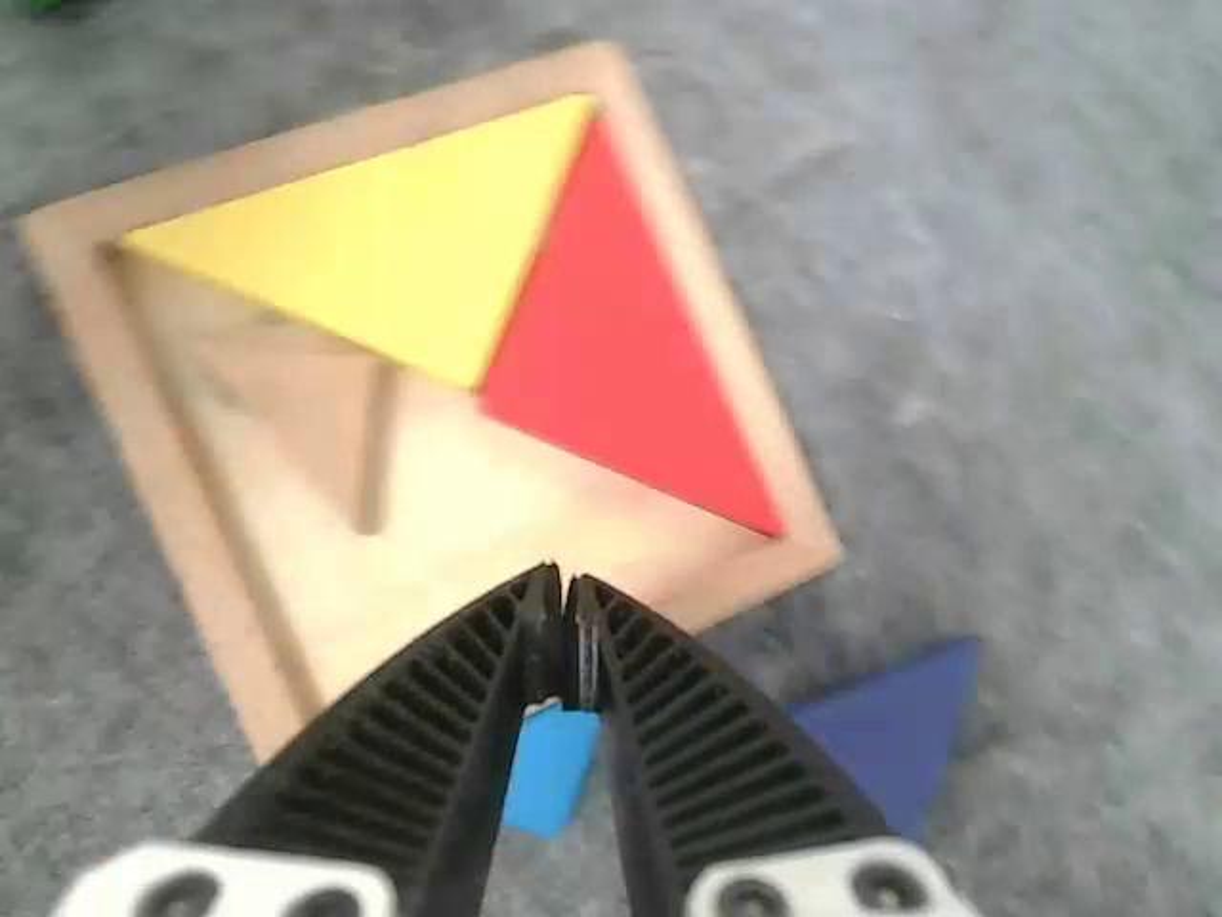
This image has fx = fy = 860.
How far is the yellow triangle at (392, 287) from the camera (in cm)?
17.0
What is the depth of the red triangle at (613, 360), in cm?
18.3
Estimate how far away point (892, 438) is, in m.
0.202
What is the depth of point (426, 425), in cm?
17.7
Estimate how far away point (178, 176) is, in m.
0.164
